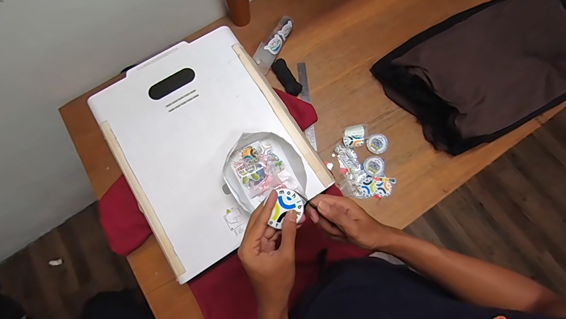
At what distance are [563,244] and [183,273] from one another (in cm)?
203.2

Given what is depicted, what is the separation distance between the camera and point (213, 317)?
2.038ft

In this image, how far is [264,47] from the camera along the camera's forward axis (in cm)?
80.2

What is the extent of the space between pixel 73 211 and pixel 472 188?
245.3 cm

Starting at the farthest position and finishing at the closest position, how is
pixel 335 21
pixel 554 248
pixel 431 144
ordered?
pixel 554 248 → pixel 335 21 → pixel 431 144

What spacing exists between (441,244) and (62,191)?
2.286 meters

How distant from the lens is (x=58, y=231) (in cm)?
150.9

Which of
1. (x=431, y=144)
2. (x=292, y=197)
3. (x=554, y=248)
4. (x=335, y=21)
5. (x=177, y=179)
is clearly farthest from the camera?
(x=554, y=248)

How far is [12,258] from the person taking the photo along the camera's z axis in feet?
4.816

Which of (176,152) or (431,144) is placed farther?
(431,144)

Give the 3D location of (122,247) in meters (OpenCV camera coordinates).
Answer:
(-0.425, 0.232, 0.674)

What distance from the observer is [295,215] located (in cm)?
37.3

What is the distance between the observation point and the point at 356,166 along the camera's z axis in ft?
2.456

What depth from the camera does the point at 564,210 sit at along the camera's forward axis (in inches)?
59.70

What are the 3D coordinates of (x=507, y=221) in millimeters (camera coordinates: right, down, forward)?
(1315, 359, 1490)

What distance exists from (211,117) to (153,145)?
149 millimetres

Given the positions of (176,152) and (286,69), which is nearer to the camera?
(176,152)

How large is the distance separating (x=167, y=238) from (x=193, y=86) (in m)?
0.364

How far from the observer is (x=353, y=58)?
85.1 centimetres

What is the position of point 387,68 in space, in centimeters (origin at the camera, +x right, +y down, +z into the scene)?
(30.6, -26.7, 74.6)

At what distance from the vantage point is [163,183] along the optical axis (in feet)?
1.908

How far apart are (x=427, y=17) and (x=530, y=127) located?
1.628ft

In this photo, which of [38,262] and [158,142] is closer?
[158,142]
